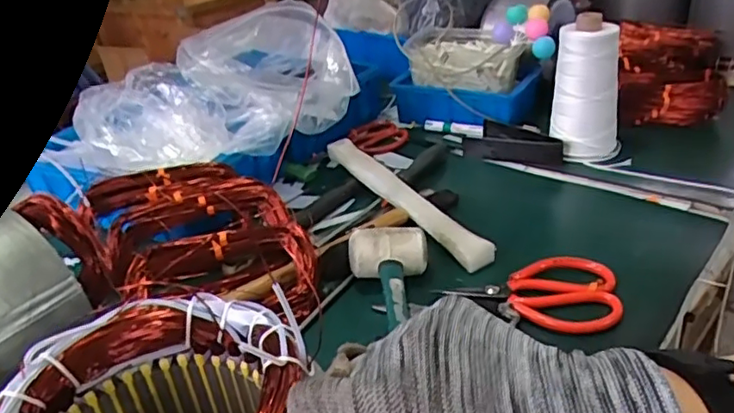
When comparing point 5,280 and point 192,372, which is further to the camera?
point 5,280

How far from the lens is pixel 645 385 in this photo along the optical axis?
23.3cm

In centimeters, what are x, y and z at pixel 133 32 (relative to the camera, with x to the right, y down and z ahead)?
(-99.5, -74.7, 259.3)

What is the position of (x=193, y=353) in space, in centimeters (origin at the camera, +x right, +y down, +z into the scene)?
(-8.9, 7.5, 31.3)

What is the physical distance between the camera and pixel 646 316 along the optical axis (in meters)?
0.513

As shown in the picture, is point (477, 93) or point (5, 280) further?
point (477, 93)

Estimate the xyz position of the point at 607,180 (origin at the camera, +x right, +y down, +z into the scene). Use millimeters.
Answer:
(282, -31, 686)

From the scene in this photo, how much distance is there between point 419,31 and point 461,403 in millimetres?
779

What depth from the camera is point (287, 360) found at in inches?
10.20

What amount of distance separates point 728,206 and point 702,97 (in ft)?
0.736

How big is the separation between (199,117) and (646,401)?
2.039ft

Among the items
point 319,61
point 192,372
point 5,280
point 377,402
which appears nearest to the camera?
point 377,402

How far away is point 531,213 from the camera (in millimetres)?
675

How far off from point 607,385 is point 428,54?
0.641 meters

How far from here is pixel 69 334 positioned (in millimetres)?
285

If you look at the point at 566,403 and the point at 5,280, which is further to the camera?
the point at 5,280

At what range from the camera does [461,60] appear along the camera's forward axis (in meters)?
0.824

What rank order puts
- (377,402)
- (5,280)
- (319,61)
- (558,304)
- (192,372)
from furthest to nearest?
(319,61), (558,304), (5,280), (192,372), (377,402)

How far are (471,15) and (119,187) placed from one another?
1.820ft

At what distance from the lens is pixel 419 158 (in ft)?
2.516

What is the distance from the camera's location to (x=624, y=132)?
2.594 feet

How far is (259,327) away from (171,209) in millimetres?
359

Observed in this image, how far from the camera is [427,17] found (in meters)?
0.871
